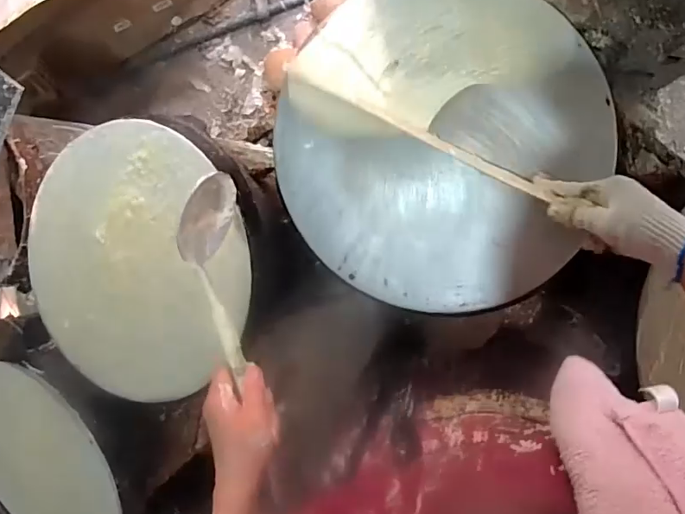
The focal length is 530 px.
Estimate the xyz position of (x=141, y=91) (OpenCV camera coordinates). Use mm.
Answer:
(-629, -500, 1507)

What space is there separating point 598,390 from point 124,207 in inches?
23.47

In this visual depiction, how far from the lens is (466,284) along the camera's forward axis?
0.577 metres

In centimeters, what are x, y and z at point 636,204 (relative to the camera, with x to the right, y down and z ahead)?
(27.0, -4.4, 43.5)

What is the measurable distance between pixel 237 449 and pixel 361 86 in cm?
39.1

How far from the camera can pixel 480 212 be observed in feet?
1.840

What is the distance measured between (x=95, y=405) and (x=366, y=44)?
656 millimetres

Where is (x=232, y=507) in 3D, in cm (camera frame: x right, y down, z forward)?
(-10.1, 22.9, 43.9)

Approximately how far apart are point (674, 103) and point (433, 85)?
1039 millimetres

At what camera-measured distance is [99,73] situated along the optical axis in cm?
149.5

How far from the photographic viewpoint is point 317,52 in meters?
0.584

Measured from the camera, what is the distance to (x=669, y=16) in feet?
1.875

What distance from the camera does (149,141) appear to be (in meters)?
0.651

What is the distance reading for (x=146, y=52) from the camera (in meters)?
1.470

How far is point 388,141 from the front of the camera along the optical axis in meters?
0.568

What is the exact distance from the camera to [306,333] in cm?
143.2

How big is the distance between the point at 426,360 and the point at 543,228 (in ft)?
2.696
